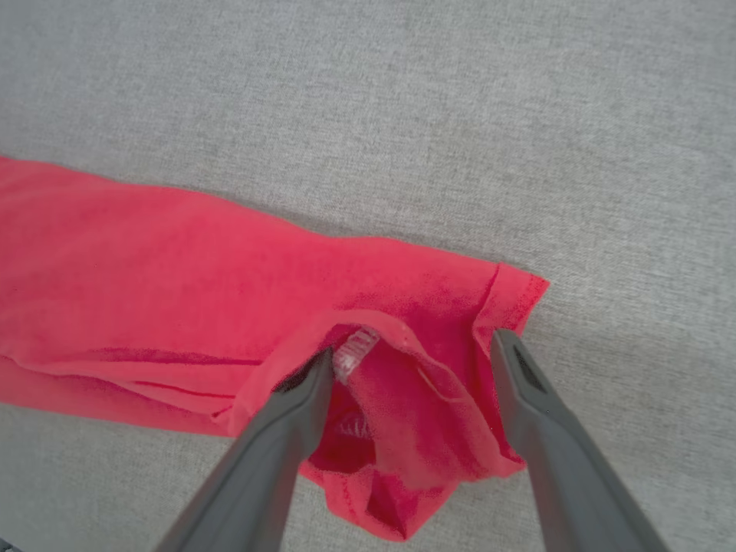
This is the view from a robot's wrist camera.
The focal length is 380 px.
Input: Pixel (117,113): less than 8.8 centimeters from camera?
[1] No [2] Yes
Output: 1
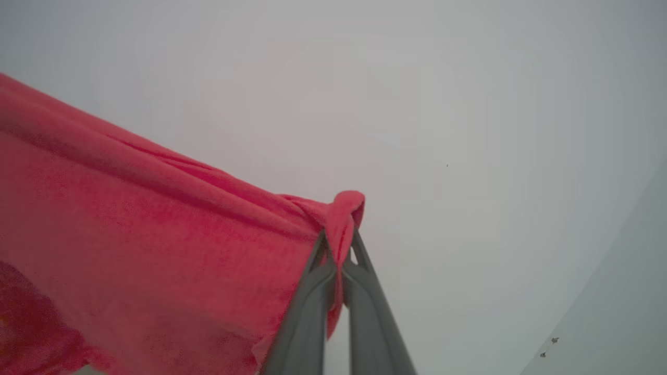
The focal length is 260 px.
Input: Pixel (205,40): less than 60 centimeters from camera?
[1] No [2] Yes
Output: 2
